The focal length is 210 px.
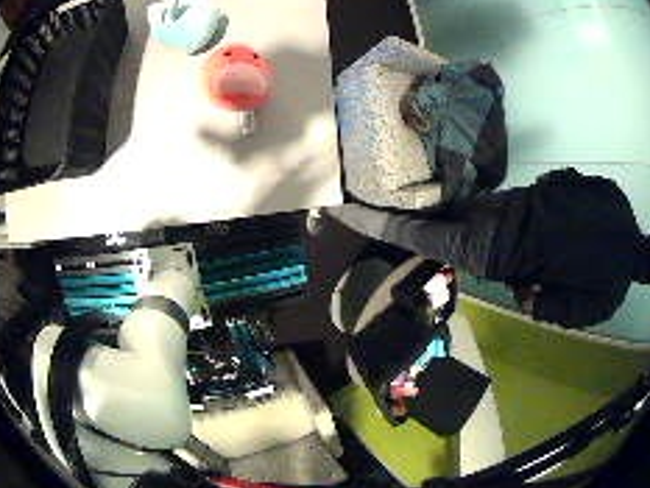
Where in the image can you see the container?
[62,73]

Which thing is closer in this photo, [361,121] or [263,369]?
[263,369]

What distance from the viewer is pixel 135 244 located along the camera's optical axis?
0.369 metres

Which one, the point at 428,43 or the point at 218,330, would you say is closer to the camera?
the point at 218,330

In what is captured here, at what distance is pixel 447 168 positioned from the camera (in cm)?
91.3

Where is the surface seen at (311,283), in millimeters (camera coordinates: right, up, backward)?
(-91, -260, -1390)

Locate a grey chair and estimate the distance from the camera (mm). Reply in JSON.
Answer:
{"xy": [389, 115], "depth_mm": 857}

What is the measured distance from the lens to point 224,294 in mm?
434

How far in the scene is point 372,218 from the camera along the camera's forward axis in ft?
3.605

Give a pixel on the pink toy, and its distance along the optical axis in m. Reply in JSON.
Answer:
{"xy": [241, 79], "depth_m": 0.240}

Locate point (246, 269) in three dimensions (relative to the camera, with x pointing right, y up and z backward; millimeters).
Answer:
(-173, -60, -455)

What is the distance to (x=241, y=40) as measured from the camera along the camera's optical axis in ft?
0.902

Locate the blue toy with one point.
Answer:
[191,26]

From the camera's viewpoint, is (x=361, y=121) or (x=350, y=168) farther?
(x=350, y=168)

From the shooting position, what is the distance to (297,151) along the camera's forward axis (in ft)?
1.293

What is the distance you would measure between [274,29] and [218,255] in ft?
1.688

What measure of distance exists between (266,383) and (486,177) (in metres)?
1.402

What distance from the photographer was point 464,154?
94.3 centimetres

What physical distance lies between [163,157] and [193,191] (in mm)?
83

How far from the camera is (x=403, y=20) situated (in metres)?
1.287

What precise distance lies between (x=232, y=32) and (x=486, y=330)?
2394mm
